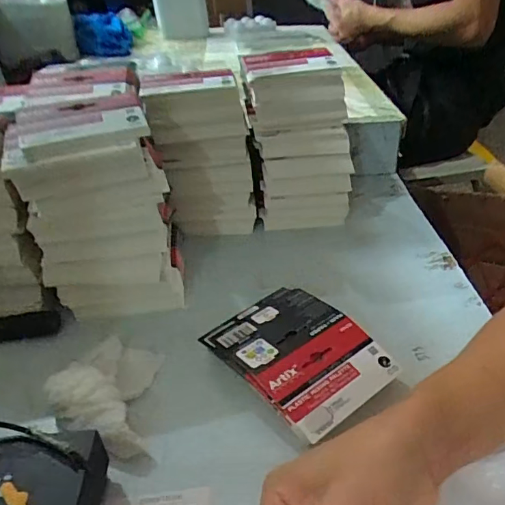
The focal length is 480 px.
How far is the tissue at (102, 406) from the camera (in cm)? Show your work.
Edges: (116, 335), (116, 460)
Real span ≈ 9.7 cm
Span in pixels = 460 − 335 = 125 px
Distance = focal length × real span / span in pixels = 480 × 9.7 / 125 = 37.2 cm
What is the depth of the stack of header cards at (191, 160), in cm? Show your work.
Edges: (189, 71), (206, 235)
Real span ≈ 19.2 cm
Span in pixels = √((206 − 189)² + (235 − 71)²) = 165 px
Distance = focal length × real span / span in pixels = 480 × 19.2 / 165 = 55.9 cm
